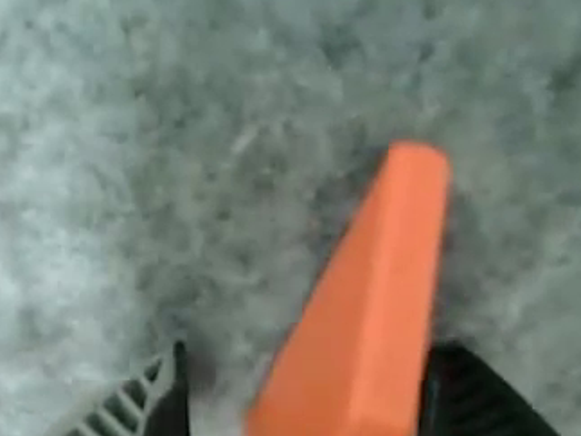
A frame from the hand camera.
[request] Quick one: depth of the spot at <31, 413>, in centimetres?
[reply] around 11.4cm
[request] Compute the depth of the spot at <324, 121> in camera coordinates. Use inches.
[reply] around 4.0in
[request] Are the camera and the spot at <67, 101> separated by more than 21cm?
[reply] no
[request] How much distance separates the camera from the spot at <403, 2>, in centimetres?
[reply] around 9.6cm
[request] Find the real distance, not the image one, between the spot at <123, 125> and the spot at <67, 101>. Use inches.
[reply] around 0.3in
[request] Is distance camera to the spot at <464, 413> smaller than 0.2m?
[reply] yes
